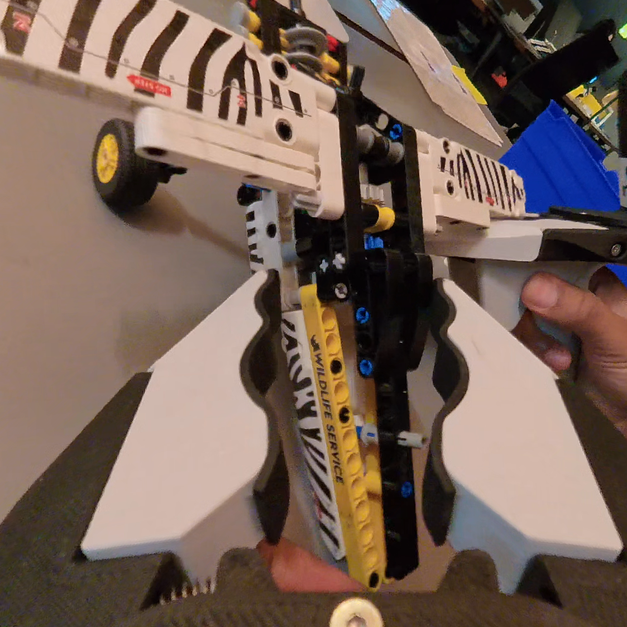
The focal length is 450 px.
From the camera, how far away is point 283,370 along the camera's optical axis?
195mm

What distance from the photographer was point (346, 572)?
15.6 cm

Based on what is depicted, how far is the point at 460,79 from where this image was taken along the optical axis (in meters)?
0.763

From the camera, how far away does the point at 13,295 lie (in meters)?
0.150

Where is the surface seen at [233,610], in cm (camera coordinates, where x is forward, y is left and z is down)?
(5.2, 0.9, 3.4)

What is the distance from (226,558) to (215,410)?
0.029 metres

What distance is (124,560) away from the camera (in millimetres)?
63

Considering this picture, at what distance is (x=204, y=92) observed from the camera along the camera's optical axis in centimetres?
10.5

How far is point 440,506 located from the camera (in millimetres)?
72

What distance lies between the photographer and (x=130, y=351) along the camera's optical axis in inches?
6.34

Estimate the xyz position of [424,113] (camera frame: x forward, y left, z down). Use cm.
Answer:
(52.4, -13.6, -23.6)

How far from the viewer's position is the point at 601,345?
0.731ft

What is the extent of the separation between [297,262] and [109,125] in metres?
0.094

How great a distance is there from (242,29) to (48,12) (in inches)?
3.15

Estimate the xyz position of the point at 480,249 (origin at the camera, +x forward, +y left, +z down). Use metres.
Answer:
(0.200, -0.078, -0.029)
